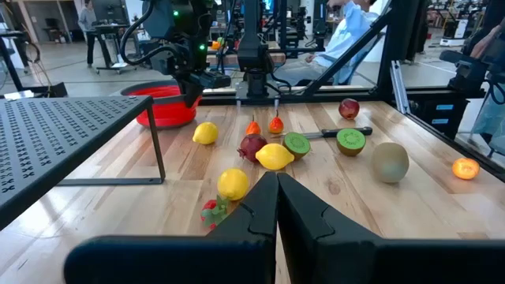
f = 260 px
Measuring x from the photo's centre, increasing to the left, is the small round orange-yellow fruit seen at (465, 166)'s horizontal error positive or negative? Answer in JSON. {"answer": "negative"}
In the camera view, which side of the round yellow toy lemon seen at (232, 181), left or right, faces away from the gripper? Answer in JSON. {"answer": "left"}
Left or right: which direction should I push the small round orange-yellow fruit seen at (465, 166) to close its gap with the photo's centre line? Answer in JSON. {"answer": "left"}
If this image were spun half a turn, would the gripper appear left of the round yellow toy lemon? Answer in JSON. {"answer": "yes"}
